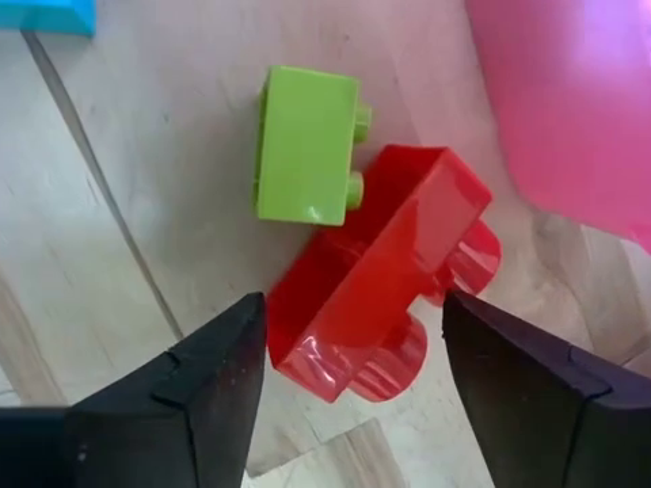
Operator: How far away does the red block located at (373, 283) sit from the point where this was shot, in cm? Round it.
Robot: Around 10cm
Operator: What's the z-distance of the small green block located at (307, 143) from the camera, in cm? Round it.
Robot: Around 9cm
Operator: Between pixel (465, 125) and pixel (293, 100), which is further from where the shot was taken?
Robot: Pixel (465, 125)
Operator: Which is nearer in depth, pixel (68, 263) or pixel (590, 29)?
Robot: Pixel (590, 29)
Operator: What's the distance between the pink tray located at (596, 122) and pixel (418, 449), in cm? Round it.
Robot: Around 11cm
